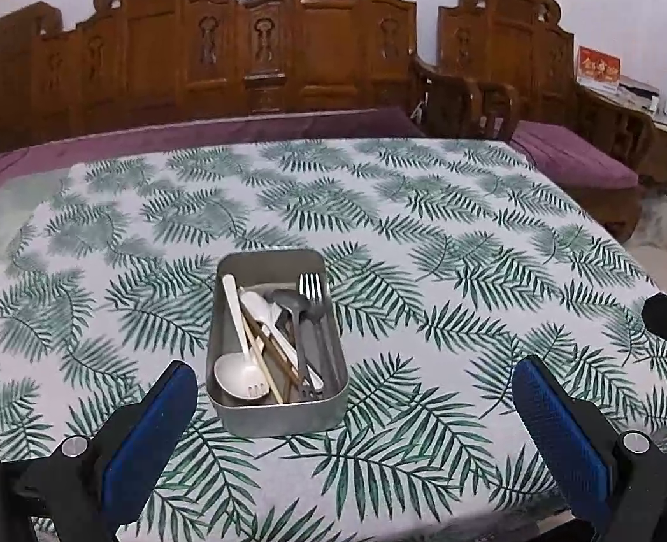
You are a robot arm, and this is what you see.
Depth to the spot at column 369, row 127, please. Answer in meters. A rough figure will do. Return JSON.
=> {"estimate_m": 1.30}
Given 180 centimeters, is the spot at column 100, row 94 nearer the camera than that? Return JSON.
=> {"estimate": true}
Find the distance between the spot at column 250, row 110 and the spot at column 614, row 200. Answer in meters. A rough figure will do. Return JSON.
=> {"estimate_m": 1.40}
